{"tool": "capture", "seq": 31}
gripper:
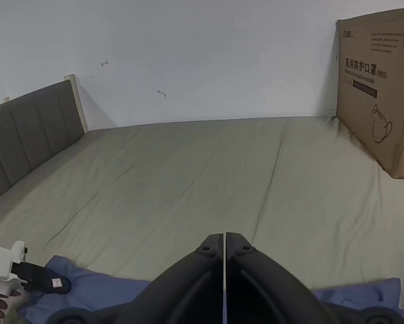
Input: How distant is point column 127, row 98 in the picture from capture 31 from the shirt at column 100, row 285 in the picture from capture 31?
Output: Roughly 105 cm in a straight line.
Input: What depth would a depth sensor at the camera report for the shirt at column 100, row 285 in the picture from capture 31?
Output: About 36 cm.
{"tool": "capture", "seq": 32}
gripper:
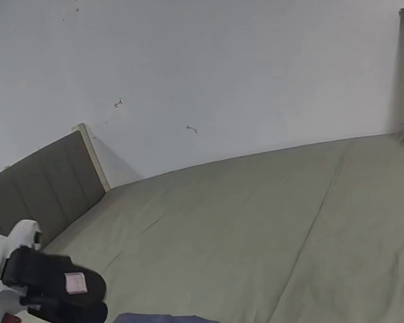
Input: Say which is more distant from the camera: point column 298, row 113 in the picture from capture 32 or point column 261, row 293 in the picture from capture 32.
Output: Point column 298, row 113 in the picture from capture 32 is the farther one.
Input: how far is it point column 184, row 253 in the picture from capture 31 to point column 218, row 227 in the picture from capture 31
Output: Somewhere around 10 cm.
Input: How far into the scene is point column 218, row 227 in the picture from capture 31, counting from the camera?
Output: 47 cm, roughly.
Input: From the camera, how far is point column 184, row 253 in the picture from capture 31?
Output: 42 cm, roughly.
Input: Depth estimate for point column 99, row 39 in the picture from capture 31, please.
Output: 105 cm or so.
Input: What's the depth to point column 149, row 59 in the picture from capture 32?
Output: About 125 cm.
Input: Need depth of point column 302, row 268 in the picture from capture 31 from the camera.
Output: Depth: 34 cm.
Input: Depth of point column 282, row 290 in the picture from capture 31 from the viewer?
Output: The depth is 6 cm.
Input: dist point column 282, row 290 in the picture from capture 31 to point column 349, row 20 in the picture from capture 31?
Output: 104 cm
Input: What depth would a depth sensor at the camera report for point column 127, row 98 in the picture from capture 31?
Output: Close to 119 cm.
